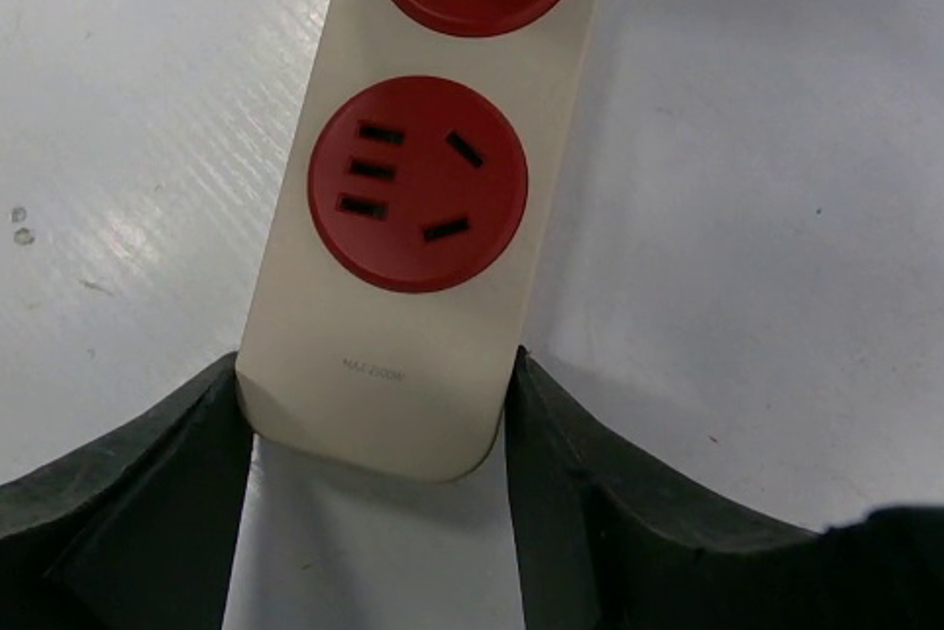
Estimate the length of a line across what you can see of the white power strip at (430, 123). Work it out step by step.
Real span ≈ 4.5 cm
Edges: (309, 93), (562, 156)
Span in the image = √((562 - 309)² + (156 - 93)²) = 261 px
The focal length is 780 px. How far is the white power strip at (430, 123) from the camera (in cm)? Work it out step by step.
Distance from the camera = focal length × real span / span in the image = 780 × 4.5 / 261 = 13.4 cm
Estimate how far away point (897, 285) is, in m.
0.148
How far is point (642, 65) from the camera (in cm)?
15.7
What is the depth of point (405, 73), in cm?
13.2
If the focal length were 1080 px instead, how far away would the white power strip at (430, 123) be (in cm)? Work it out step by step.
Distance from the camera = focal length × real span / span in the image = 1080 × 4.5 / 261 = 18.6 cm
